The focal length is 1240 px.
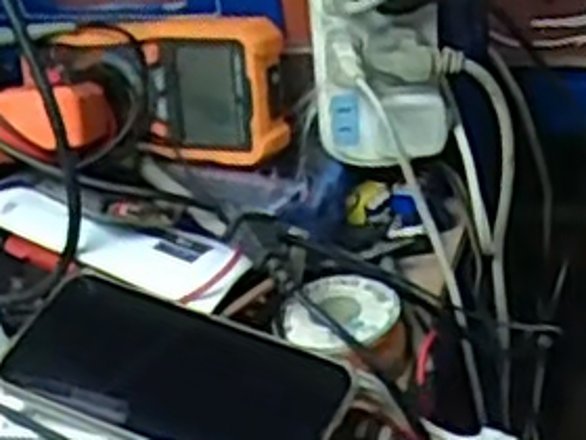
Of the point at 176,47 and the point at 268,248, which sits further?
the point at 176,47

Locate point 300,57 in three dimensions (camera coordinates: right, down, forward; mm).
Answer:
(4, -97, 737)

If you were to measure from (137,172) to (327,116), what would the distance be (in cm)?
11.6

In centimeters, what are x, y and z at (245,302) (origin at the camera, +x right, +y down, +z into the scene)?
(-2.5, 4.4, 66.0)

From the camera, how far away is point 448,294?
71.4 centimetres

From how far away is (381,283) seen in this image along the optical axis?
26.95 inches

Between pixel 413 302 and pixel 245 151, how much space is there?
133 millimetres

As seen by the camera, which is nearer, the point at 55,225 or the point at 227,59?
the point at 55,225

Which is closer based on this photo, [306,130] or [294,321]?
[294,321]

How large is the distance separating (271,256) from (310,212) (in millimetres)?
73

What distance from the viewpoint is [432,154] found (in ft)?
2.378

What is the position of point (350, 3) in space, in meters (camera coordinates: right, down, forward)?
(0.031, -0.115, 0.654)

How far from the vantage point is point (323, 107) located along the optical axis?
731 millimetres

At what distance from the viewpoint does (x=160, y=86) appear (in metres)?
0.728

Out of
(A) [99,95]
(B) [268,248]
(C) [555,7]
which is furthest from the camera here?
(C) [555,7]

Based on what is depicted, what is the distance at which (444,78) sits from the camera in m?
0.692

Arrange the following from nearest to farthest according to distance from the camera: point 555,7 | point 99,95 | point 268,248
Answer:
point 268,248 → point 99,95 → point 555,7

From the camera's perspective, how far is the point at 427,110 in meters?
0.709

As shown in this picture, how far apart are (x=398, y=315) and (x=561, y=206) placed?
446 millimetres

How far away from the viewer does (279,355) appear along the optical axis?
597 millimetres

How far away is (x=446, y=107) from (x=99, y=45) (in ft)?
0.681

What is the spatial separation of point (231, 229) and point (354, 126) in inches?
4.22

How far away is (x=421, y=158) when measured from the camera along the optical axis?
2.401 ft
